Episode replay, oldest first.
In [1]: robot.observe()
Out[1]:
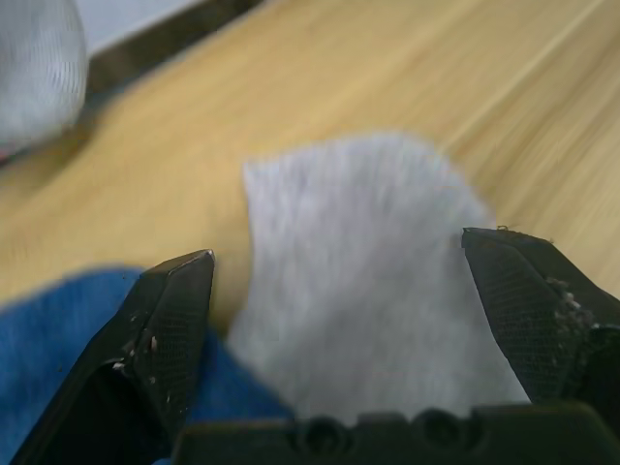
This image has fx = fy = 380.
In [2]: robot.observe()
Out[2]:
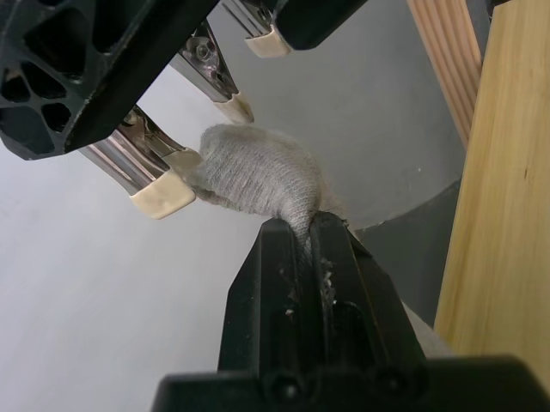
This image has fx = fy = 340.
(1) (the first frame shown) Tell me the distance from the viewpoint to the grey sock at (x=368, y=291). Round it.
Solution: 11 centimetres
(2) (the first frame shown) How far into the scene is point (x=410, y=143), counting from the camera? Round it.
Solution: 14 centimetres
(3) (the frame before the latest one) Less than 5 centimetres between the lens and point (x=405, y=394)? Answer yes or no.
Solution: no
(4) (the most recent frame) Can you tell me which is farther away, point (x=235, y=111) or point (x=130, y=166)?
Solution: point (x=235, y=111)
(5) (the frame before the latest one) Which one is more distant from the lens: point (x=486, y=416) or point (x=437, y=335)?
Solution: point (x=437, y=335)
